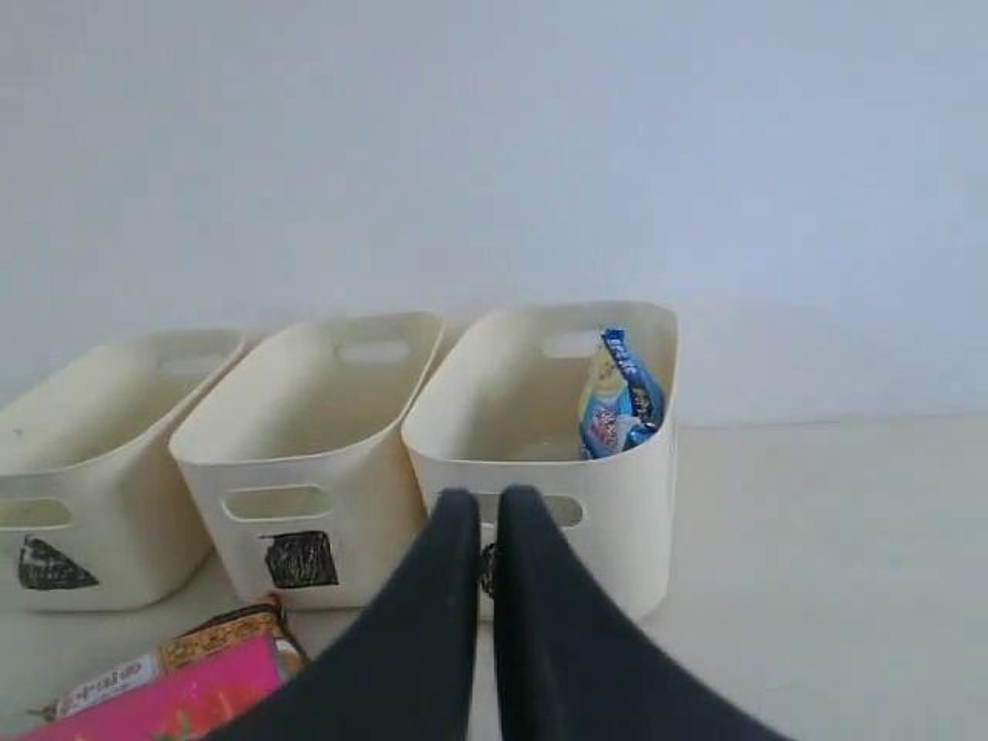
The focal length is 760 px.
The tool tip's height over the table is 32 cm.
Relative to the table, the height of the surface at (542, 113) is 31 cm.
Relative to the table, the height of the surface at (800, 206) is 21 cm.
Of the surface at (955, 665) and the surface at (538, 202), the surface at (538, 202) is higher.
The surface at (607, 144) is 28 cm above the table.
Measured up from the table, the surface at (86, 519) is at 10 cm.
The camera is 40 cm above the table.
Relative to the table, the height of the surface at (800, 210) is 20 cm.
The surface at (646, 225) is 21 cm above the table.
